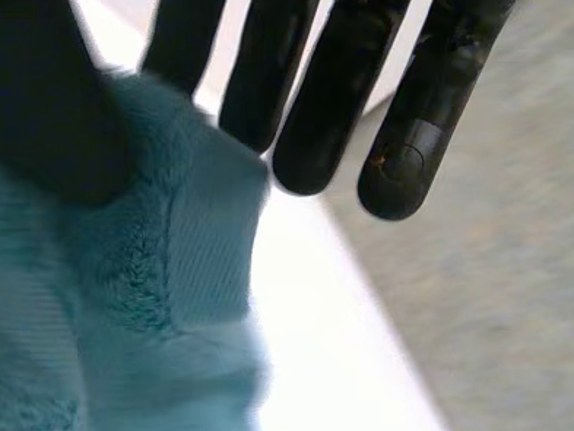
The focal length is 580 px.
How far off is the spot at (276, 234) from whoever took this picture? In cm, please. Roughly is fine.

Looks like 56 cm.

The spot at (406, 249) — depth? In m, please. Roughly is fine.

Roughly 0.74 m.

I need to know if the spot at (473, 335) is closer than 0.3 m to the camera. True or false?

False.

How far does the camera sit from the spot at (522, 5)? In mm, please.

About 795 mm from the camera.

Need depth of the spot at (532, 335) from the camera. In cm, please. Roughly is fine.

Around 62 cm.

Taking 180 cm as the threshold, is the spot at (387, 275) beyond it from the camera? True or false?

False.

